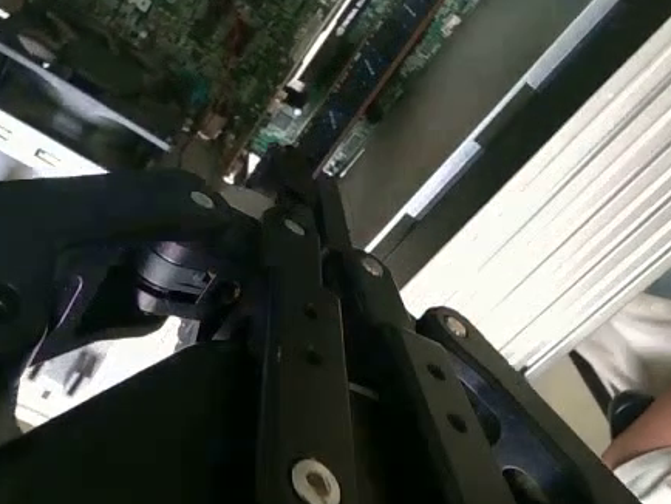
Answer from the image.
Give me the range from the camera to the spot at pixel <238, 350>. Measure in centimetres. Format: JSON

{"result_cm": 8.9}

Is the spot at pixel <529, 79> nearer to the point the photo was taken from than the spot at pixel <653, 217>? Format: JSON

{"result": true}

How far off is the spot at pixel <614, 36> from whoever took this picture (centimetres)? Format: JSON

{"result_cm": 25.0}

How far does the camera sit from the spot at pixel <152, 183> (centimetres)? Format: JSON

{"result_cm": 10.4}

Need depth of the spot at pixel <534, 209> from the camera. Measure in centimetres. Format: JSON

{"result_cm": 49.1}

